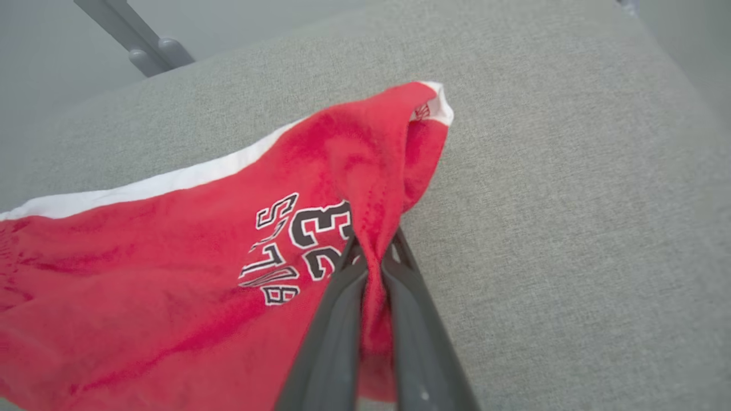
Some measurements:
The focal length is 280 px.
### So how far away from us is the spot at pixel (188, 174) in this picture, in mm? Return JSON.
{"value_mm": 217}

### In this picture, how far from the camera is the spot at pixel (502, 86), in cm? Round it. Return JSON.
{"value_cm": 21}

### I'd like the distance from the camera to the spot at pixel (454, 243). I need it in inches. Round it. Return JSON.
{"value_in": 7}

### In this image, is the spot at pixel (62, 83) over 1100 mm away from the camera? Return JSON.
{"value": false}

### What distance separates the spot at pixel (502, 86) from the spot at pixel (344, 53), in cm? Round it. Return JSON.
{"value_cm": 13}

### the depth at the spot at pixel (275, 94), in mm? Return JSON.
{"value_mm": 235}

